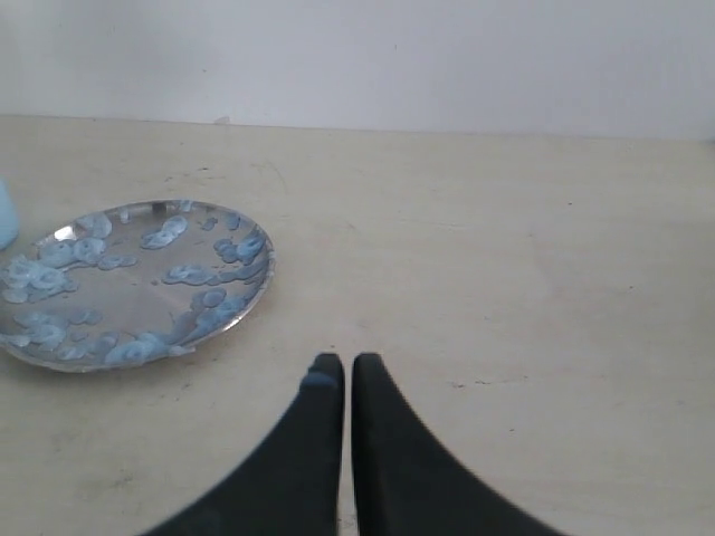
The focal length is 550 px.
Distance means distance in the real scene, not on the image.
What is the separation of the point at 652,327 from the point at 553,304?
0.222ft

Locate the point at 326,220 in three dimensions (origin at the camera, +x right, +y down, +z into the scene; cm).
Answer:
(-2.8, -2.4, 52.0)

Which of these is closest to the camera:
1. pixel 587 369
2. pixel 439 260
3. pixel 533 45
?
pixel 587 369

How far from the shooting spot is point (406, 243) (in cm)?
48.7

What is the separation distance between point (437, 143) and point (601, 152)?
0.19 metres

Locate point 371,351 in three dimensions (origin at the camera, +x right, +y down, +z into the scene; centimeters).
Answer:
(1.1, 7.3, 37.7)

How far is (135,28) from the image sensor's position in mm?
638

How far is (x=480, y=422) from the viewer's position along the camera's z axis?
1.075 ft

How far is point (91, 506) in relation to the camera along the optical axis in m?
0.29

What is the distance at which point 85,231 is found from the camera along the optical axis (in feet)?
1.61

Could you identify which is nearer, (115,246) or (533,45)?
(115,246)

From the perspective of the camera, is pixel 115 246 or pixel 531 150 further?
pixel 531 150

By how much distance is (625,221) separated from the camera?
0.52 meters

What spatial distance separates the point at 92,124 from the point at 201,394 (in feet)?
1.65

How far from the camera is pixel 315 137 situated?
2.236 feet

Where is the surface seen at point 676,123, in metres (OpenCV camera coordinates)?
(0.377, -0.144, 0.655)

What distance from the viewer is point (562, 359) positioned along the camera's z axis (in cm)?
37.0

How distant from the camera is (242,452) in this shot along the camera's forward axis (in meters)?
0.31

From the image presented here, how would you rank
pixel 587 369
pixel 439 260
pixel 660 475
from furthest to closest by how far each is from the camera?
pixel 439 260
pixel 587 369
pixel 660 475

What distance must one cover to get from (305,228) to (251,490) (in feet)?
1.46

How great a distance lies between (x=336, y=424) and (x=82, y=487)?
0.27 meters

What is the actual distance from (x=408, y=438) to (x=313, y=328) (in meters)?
0.32

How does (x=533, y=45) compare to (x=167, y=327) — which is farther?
(x=533, y=45)
